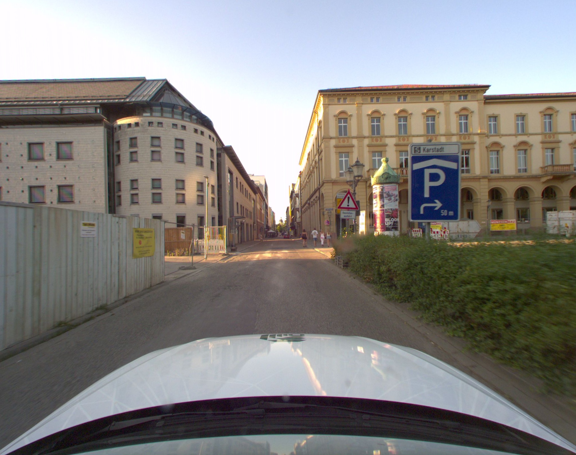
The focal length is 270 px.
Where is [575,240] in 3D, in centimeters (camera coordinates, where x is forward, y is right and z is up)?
(266, 270, -13)

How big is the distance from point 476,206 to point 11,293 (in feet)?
129

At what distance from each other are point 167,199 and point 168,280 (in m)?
16.4

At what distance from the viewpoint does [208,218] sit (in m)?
26.1

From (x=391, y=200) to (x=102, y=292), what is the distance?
43.8ft

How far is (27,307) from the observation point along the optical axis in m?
3.92

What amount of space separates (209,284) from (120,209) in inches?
776

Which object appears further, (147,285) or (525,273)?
(147,285)

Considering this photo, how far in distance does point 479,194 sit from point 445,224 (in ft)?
30.0

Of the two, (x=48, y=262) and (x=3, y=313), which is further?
(x=48, y=262)

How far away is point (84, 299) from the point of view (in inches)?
201

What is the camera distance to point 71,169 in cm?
2225

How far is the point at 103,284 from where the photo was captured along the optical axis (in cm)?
570

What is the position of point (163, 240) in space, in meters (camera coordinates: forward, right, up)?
(8.74, -4.09, -0.42)

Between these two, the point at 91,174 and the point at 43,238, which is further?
the point at 91,174

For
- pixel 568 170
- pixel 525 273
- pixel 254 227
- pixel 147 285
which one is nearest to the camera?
pixel 525 273

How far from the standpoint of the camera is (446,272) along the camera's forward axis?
11.4 feet

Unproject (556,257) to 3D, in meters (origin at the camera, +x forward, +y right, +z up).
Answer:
(2.49, 2.37, -0.26)

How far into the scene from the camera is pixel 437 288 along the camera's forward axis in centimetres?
408

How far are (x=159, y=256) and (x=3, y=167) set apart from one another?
24787mm

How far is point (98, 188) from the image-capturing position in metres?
22.3

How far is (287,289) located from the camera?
7.12 metres

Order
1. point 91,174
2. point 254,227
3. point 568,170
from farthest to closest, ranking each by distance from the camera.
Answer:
point 254,227 → point 568,170 → point 91,174
